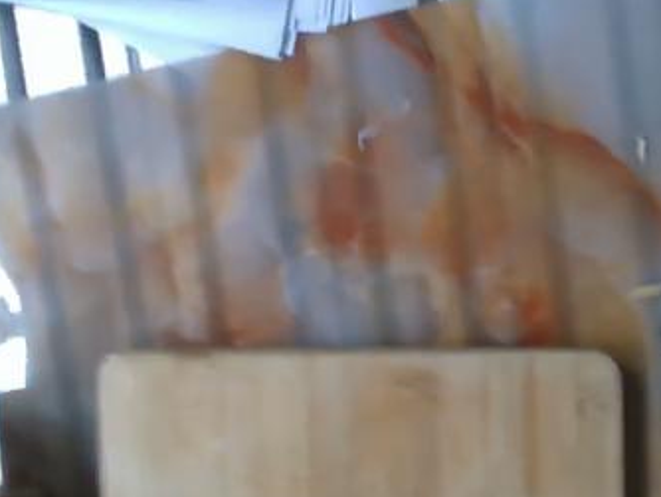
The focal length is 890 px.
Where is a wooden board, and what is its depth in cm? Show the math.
Position in the image: (434, 456)
Endpoints: (103, 491), (621, 479)
Apparent span = sqrt((621 - 103)**2 + (491 - 479)**2) = 518 px
Physical span ~ 23.4 cm
Depth = focal length * physical span / apparent span = 890 * 23.4 / 518 = 40.2 cm
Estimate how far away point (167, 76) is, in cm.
41.9
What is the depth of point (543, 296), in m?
0.403
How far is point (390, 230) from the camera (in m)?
0.409
